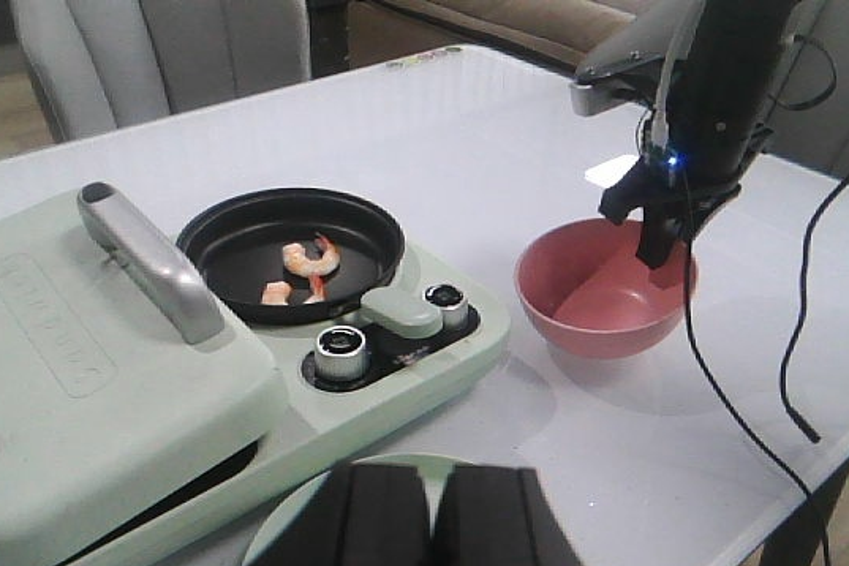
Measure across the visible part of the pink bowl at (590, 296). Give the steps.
Physical span ≈ 13.0 cm
Edges: (516, 284), (682, 292)
Span in pixels = √((682 - 516)² + (292 - 284)²) = 166 px
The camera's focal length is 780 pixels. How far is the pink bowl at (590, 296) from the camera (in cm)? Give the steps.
Depth = focal length · physical span / span in pixels = 780 · 13.0 / 166 = 61.1 cm
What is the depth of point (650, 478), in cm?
51.4
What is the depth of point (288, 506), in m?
0.459
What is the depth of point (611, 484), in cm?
50.9
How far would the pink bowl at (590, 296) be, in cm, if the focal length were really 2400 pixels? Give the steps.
Depth = focal length · physical span / span in pixels = 2400 · 13.0 / 166 = 188.0 cm
